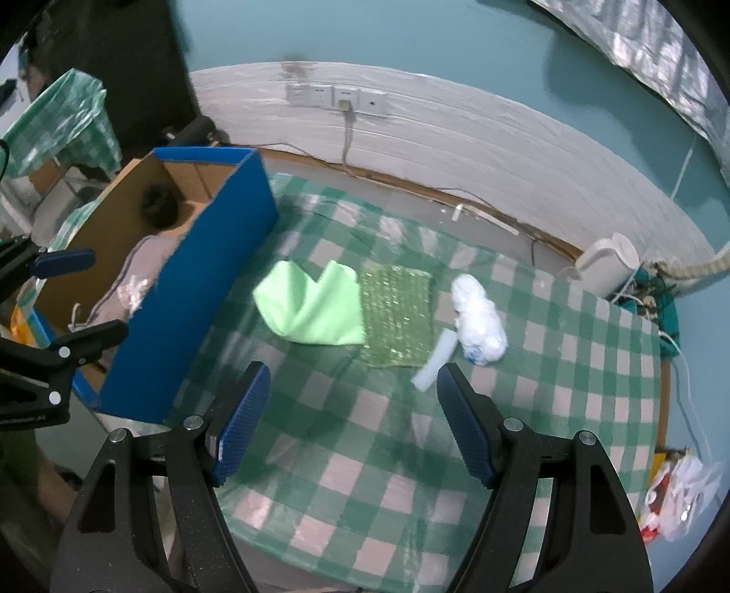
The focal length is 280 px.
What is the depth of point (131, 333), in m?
0.17
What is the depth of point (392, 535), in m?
0.19
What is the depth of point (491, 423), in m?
0.07
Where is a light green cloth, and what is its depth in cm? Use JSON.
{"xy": [310, 305], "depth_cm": 27.4}
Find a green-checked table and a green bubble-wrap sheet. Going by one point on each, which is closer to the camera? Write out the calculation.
Green-checked table: pixel (374, 478), depth ≈ 22.1 cm
Green bubble-wrap sheet: pixel (397, 314), depth ≈ 28.2 cm
Comparison: 22.1 < 28.2
Closer to the camera: green-checked table
